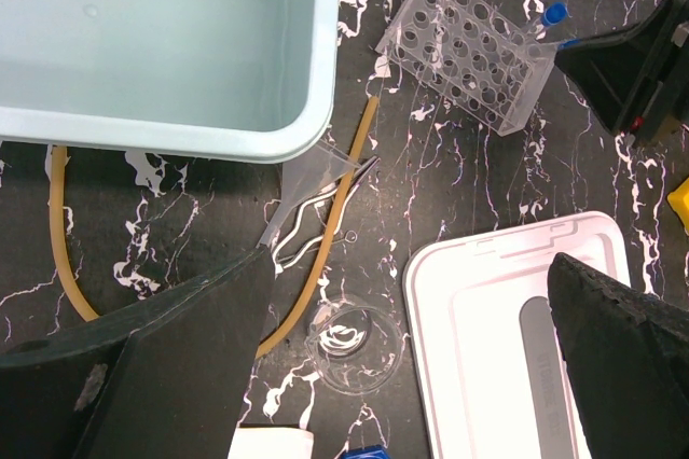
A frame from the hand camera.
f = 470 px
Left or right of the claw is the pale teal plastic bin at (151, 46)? left
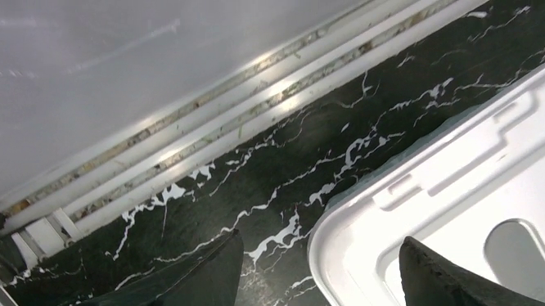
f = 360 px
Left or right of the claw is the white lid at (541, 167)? right
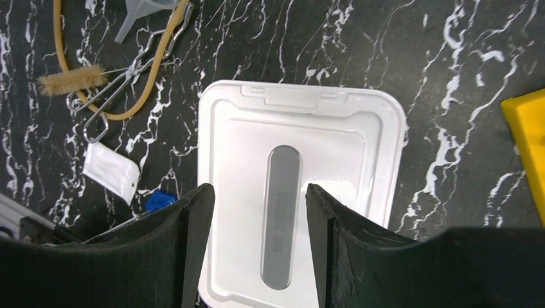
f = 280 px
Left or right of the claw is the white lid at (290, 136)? right
